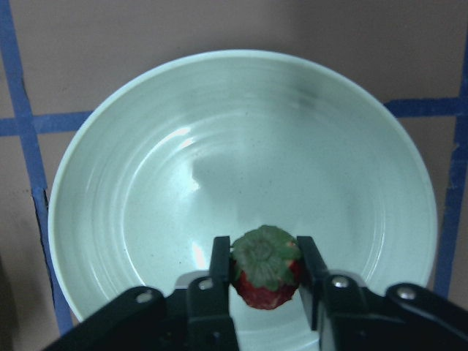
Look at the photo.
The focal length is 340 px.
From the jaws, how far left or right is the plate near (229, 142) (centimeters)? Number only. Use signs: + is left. 1.7
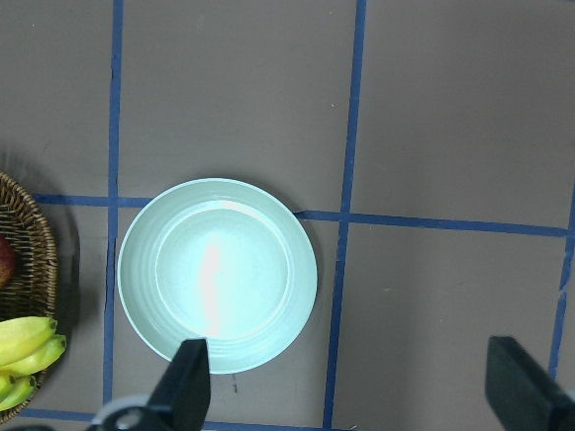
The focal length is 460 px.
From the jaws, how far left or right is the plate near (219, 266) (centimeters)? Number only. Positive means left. 11.7
